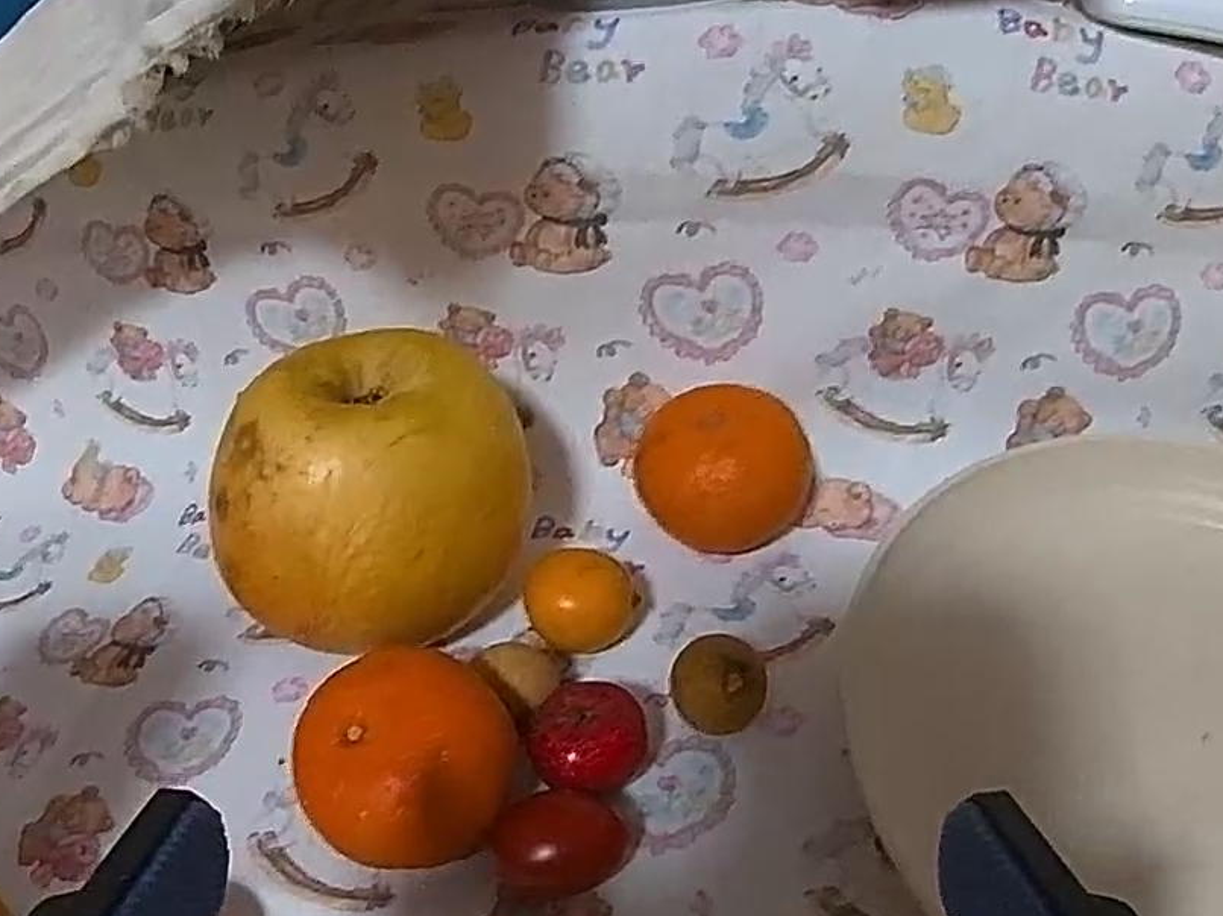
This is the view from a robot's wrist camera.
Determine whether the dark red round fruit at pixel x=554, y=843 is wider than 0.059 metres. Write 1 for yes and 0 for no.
0
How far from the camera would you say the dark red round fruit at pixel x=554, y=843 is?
Roughly 18.6 centimetres from the viewpoint.
